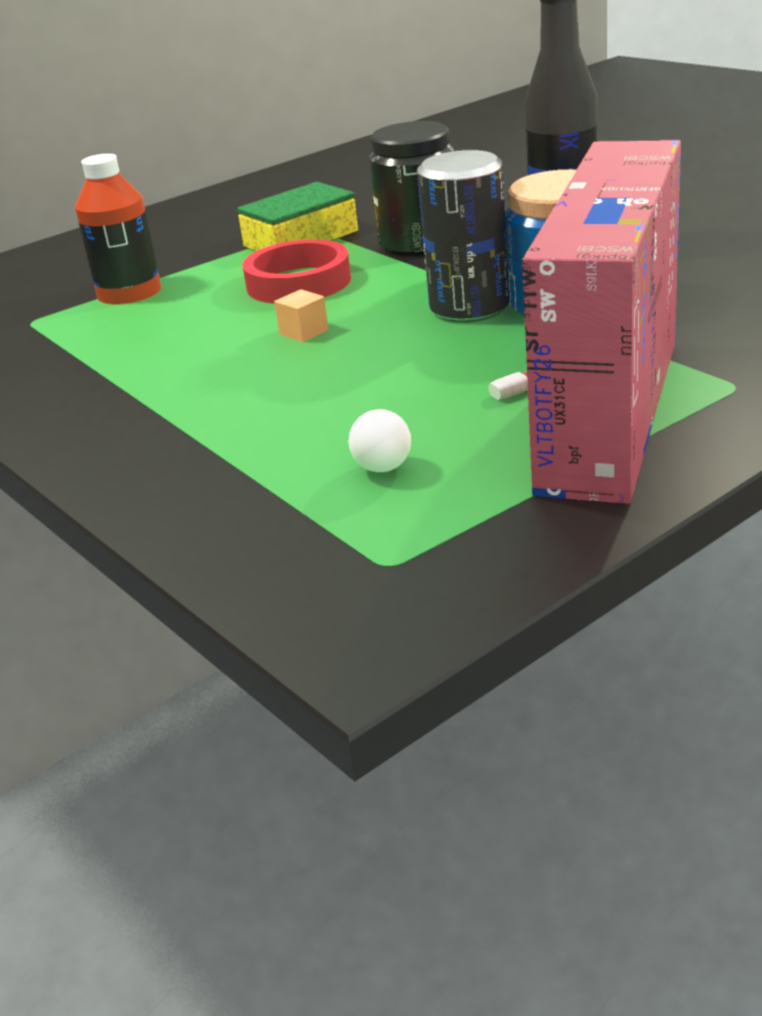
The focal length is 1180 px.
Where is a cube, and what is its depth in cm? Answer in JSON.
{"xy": [302, 316], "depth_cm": 94.1}
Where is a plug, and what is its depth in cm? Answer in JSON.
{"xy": [509, 386], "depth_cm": 82.2}
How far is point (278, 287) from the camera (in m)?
1.017
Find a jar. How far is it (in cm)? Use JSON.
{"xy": [401, 181], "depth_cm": 105.3}
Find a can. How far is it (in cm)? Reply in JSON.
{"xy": [464, 234], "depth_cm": 90.7}
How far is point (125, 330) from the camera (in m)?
1.010
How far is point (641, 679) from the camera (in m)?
1.577
